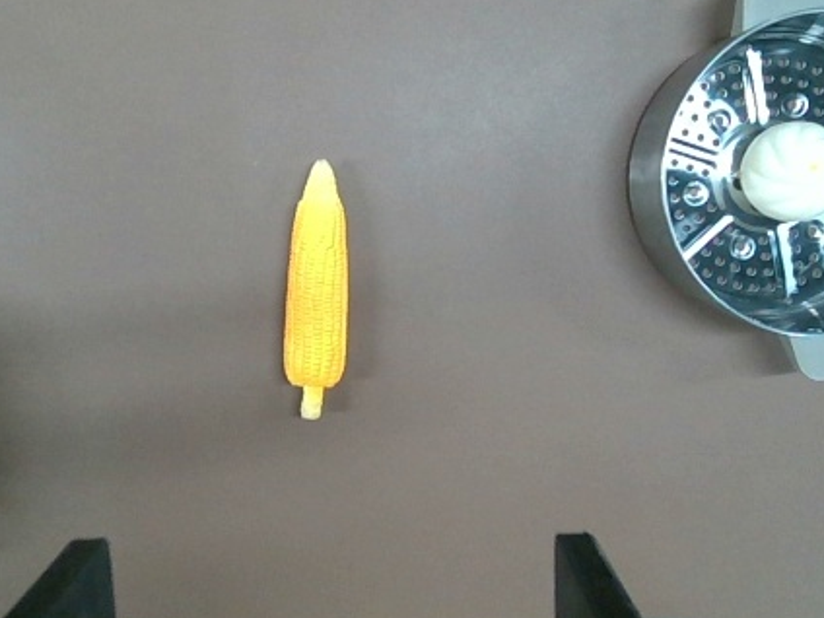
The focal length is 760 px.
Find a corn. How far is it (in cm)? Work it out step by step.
Location: (313, 358)
Endpoints: (315, 164), (315, 418)
Apparent size = 418 - 164 = 254 px
Real size ~ 20.5 cm
Depth = focal length * real size / apparent size = 760 * 20.5 / 254 = 61.3 cm
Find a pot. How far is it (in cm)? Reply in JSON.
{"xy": [805, 173], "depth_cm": 56.9}
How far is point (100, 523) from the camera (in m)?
0.652
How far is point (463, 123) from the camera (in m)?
0.611
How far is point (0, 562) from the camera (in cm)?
65.6
